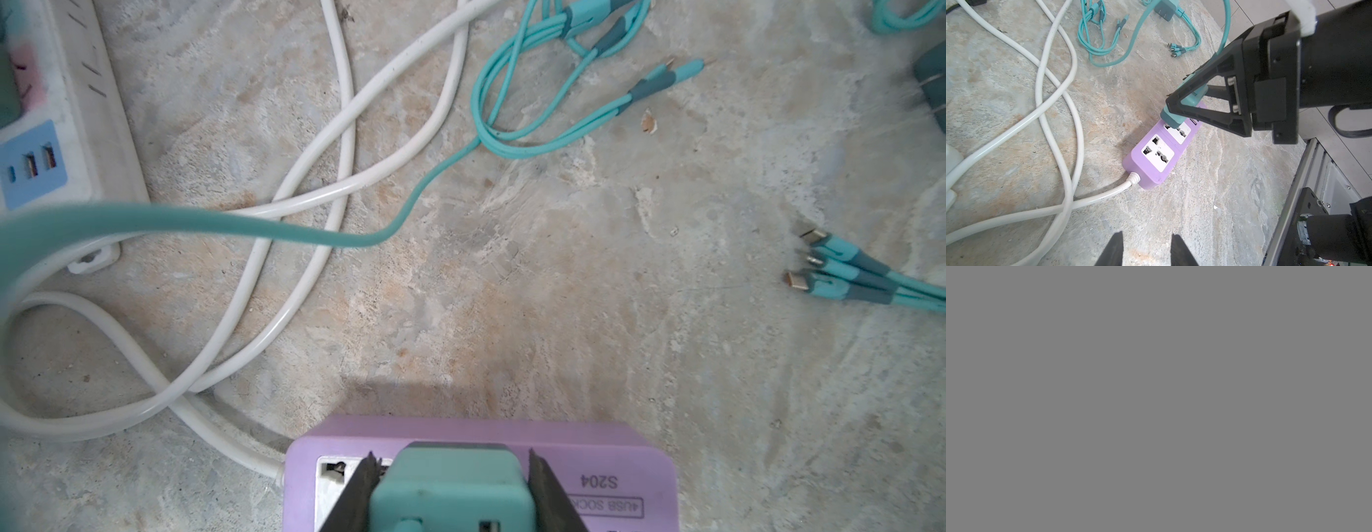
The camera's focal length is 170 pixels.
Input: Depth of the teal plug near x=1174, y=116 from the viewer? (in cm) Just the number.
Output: 19.0
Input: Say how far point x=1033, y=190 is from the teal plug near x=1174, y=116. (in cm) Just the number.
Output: 15.7
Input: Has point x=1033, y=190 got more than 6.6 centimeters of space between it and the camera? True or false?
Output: true
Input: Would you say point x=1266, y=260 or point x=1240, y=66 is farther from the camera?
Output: point x=1266, y=260
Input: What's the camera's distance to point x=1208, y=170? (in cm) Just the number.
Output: 27.3
